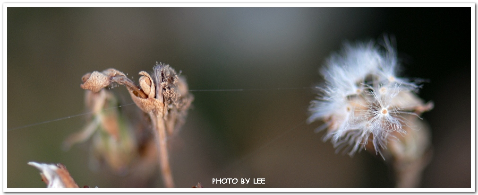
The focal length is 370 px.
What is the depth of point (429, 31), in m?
0.06
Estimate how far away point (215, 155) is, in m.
0.07
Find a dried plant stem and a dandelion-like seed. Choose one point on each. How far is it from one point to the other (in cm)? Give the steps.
Dried plant stem: pixel (162, 149), depth ≈ 4.7 cm
Dandelion-like seed: pixel (371, 105), depth ≈ 4.9 cm
Gap in the image plane ≈ 2.8 cm
Depth gap = 4.9 - 4.7 = 0.2 cm
Straight-line distance = sqrt(gap in the image plane^2 + depth gap^2) = sqrt(2.8^2 + 0.2^2) = 2.8 cm
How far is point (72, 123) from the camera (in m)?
0.06
